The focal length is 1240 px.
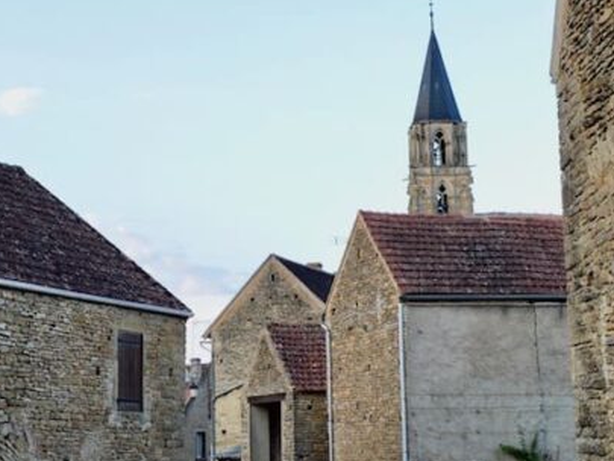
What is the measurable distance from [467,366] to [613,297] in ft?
47.2

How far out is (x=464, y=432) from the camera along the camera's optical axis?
26.7 metres

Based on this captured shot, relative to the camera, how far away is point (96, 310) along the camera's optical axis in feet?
67.7

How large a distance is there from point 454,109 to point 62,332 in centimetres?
4701

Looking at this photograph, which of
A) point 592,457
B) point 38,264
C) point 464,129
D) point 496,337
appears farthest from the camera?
point 464,129

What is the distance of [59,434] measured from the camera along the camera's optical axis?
19.4 meters

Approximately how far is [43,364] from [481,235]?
13.1 metres

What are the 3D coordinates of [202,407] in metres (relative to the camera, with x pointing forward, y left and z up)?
(54.16, 4.60, -7.75)

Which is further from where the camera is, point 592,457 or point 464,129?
point 464,129

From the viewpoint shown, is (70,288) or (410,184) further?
(410,184)

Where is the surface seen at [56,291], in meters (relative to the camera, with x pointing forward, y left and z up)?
(19.44, 3.98, -0.98)

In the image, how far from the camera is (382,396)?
91.2 ft

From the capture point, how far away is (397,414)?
88.7 ft

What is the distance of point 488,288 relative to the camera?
90.3 ft

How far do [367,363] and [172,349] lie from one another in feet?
23.0

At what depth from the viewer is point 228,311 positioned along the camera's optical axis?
45268 millimetres

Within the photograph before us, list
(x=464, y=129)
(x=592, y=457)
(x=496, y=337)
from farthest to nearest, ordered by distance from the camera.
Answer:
(x=464, y=129), (x=496, y=337), (x=592, y=457)

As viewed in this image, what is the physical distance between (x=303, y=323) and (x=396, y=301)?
11.2m

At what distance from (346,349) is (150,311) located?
8722 mm

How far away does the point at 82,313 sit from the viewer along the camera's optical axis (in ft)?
66.4

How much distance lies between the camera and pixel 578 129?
13639 mm

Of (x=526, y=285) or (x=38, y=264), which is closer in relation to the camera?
(x=38, y=264)

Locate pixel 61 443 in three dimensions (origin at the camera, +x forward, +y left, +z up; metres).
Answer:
(19.45, 3.91, -3.39)
